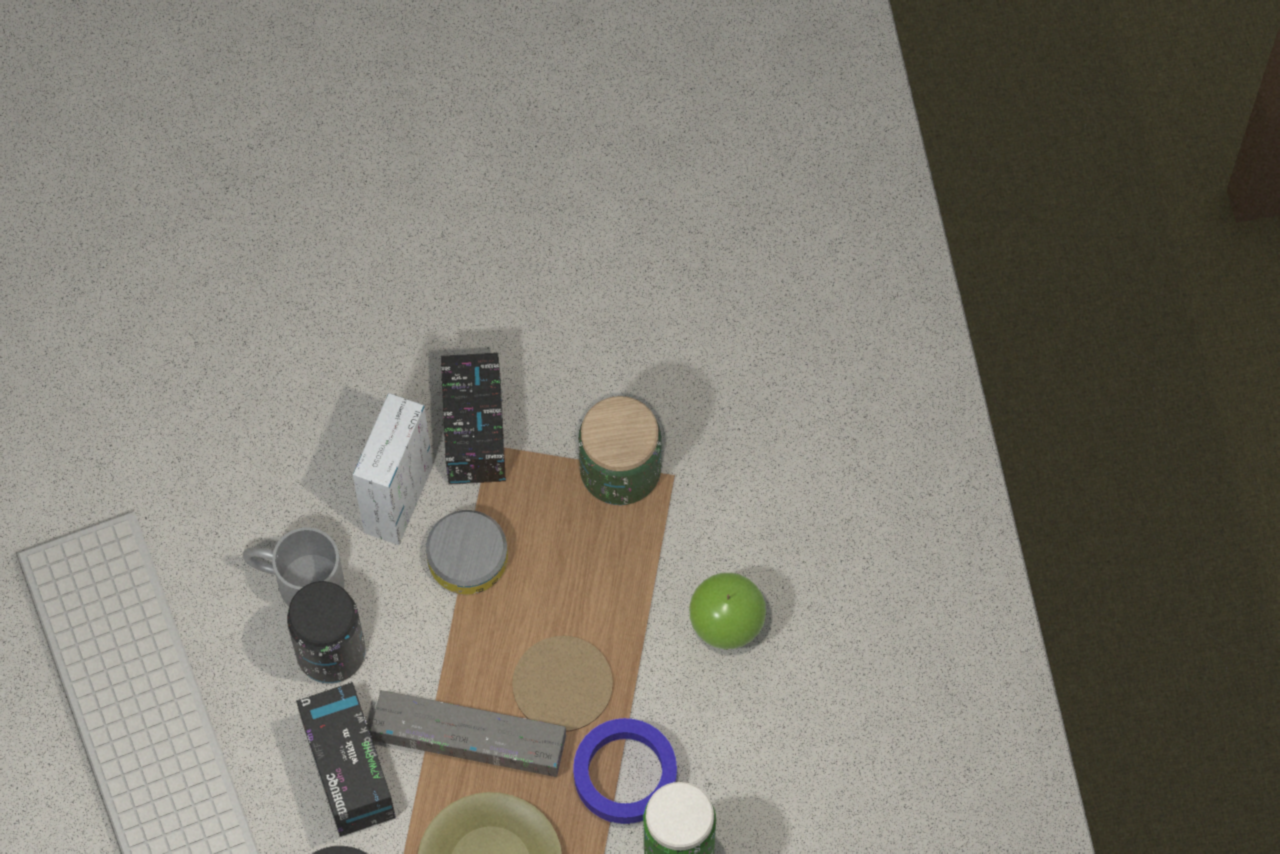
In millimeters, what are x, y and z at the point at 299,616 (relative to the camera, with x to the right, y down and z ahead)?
(-344, 192, 3742)

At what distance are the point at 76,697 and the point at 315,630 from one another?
28.1 cm

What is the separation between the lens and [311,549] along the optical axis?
3882mm

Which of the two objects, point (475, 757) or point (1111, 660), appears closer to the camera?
point (475, 757)

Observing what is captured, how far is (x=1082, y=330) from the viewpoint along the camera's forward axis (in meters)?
4.854

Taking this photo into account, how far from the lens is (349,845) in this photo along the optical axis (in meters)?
3.779

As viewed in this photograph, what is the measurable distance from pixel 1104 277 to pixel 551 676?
133.8 cm

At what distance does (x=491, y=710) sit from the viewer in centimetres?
383.2

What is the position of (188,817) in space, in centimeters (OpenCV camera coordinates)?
(-46.0, 39.8, 377.4)

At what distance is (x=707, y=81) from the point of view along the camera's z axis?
13.507 feet

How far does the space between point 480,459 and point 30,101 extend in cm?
68.9

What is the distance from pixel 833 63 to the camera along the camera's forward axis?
13.534 ft

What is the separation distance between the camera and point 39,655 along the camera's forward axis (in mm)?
3859

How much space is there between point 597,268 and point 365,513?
397 mm

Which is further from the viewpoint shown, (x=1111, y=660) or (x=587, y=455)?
(x=1111, y=660)

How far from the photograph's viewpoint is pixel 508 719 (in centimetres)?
379.2

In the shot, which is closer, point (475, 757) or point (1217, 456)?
point (475, 757)
